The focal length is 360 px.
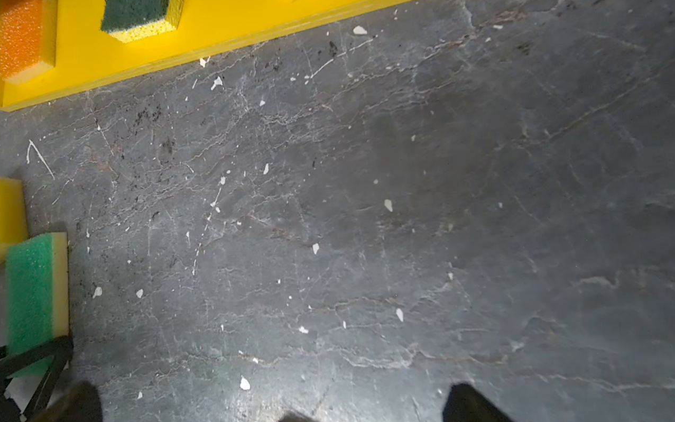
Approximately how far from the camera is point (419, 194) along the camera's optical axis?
0.684 feet

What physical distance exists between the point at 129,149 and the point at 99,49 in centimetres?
9.8

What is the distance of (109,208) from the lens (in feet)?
0.937

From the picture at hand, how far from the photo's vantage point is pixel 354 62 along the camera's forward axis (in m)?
0.226

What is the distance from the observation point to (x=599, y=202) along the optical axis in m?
0.185

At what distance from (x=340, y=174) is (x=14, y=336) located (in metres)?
0.329

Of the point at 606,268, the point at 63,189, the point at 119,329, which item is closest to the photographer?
the point at 606,268

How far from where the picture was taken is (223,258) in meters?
0.245

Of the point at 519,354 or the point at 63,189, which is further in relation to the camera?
the point at 63,189

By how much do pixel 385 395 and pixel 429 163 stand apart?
0.122 m

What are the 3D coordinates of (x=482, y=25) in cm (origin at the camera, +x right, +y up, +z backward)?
(7.6, 9.4, -20.5)

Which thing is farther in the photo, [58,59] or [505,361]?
[58,59]

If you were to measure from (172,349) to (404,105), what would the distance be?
0.741 ft

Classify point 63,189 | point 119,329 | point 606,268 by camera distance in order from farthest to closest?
point 63,189
point 119,329
point 606,268

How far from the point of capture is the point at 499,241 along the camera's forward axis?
19.6 cm

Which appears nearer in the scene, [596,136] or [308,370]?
[596,136]

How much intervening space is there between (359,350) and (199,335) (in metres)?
0.116

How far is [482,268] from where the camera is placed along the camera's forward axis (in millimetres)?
197

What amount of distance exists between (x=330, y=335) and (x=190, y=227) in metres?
0.127

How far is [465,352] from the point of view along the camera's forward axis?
196mm

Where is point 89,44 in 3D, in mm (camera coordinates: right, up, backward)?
(-234, 148, -295)

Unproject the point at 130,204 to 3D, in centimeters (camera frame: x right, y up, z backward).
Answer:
(-17.7, 0.5, -27.8)

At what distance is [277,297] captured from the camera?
0.753 ft
